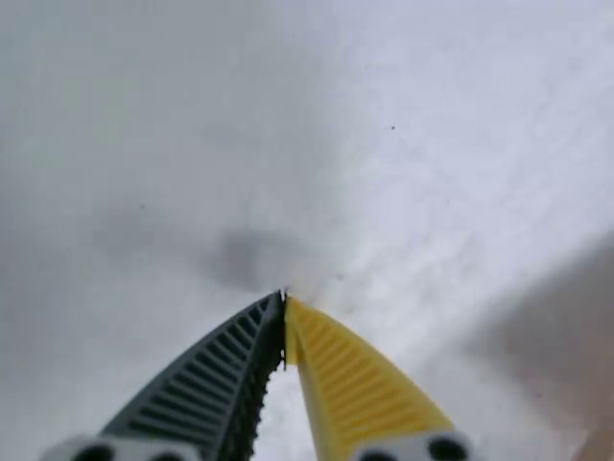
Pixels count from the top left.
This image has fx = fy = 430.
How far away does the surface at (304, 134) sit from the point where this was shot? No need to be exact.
123 mm
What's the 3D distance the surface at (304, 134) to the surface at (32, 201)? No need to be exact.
79 mm
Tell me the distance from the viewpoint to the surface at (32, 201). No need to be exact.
122 mm
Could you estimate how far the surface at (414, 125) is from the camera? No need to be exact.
125 mm
